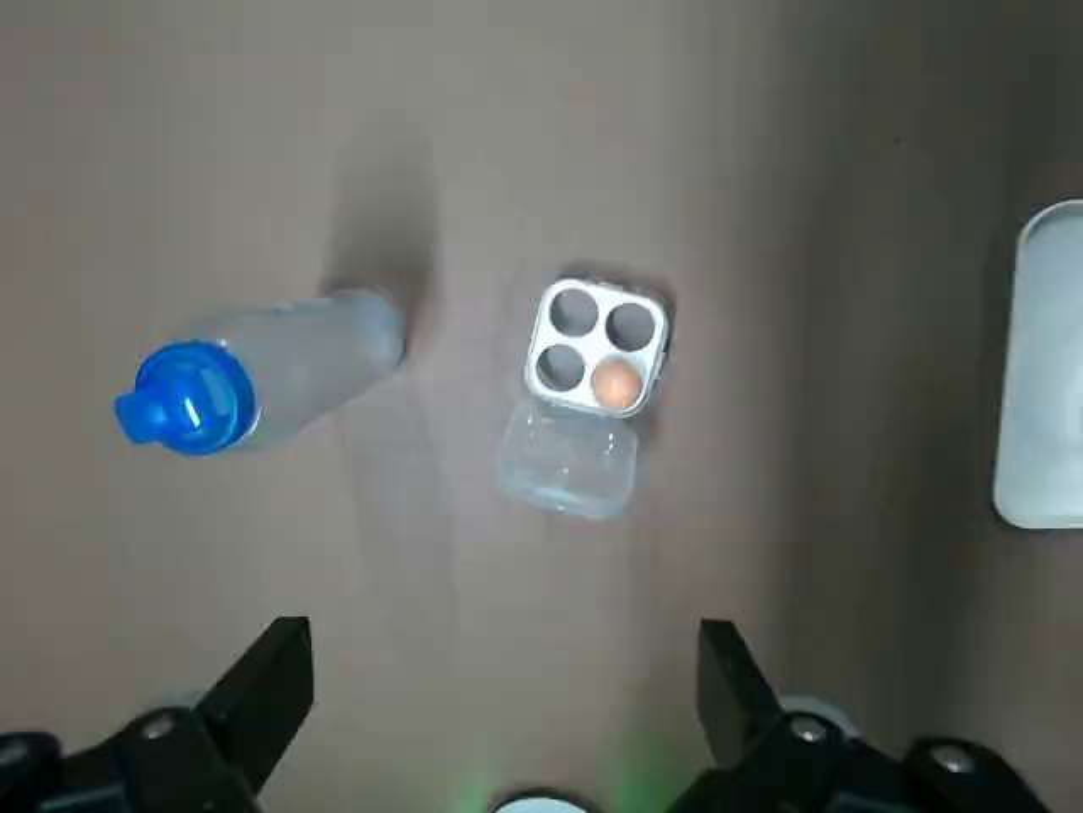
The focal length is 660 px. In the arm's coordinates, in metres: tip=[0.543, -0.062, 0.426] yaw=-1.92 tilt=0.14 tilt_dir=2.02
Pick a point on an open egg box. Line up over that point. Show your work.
Open egg box: at (593, 349)
Spot straight below the gripper: (588, 370)
Gap right in the image ≈ 0.003 m
Gap up in the image ≈ 0.017 m
Image right, in the arm's axes = (cos(yaw), sin(yaw)) = (cos(-1.92), sin(-1.92)) = (-0.342, -0.940)
Image up, in the arm's axes = (-sin(yaw), cos(yaw)) = (0.940, -0.342)
Move = gap right · image right + gap up · image up = 0.003 · (-0.342, -0.940) + 0.017 · (0.940, -0.342) = (0.015, -0.009) m
Target = tip + move = (0.543, -0.062) + (0.015, -0.009) = (0.558, -0.071) m
Distance to move = √(0.015² + (-0.009)²) = 0.017 m
Lined up before moving (within 0.02 m)? 0.017 < 0.02, so yes
